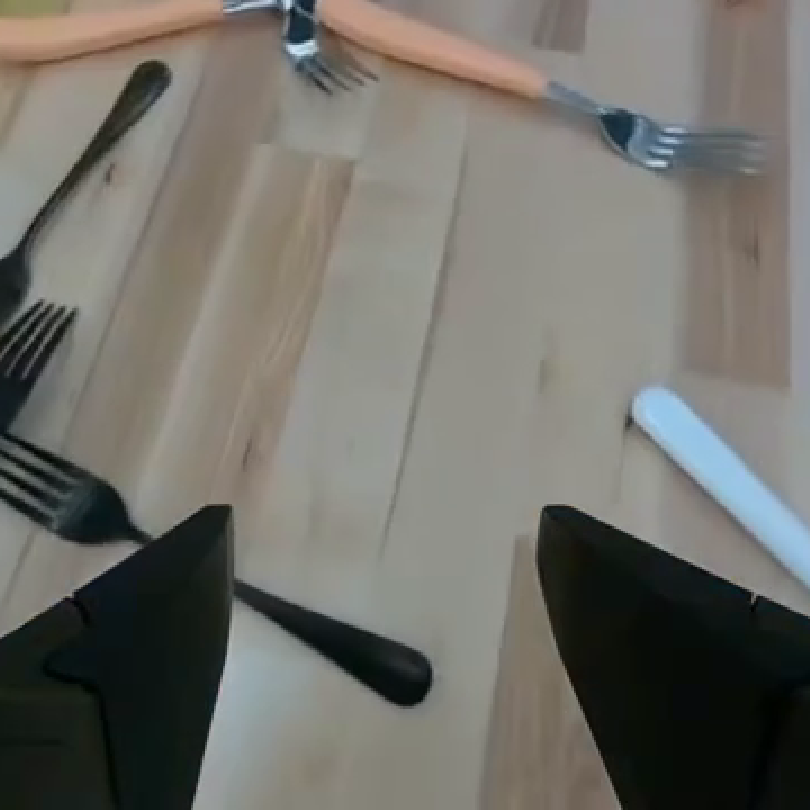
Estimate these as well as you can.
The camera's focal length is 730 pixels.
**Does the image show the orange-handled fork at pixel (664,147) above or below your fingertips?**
In the image, the orange-handled fork at pixel (664,147) is above the fingertips.

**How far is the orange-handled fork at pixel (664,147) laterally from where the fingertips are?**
Probably 0.135 m right.

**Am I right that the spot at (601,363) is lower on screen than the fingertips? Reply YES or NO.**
NO.

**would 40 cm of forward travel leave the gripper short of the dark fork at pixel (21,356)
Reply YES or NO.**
NO

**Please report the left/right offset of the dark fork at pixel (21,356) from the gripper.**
I'd say 0.125 m left.

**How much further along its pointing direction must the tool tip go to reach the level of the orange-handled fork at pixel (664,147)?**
The orange-handled fork at pixel (664,147) is 0.230 m ahead.

